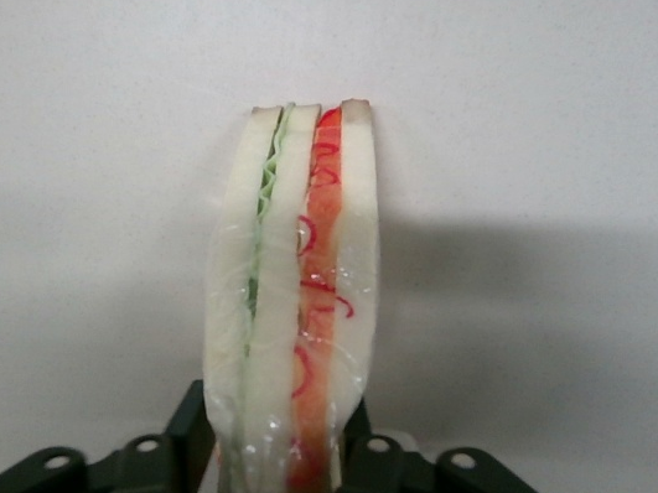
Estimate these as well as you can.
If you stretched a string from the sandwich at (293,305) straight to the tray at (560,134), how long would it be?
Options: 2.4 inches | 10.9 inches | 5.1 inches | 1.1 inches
5.1 inches
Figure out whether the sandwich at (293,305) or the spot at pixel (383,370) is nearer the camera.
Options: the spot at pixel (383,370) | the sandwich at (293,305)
the sandwich at (293,305)
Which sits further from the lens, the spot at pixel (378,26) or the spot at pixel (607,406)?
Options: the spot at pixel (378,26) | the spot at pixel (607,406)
the spot at pixel (607,406)
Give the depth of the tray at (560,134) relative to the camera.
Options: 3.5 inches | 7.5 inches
7.5 inches
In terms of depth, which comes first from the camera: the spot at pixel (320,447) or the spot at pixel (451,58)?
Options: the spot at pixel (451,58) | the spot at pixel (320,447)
the spot at pixel (320,447)
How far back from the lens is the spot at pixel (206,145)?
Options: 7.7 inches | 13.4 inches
7.7 inches
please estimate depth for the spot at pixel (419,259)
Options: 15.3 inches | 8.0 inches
8.0 inches
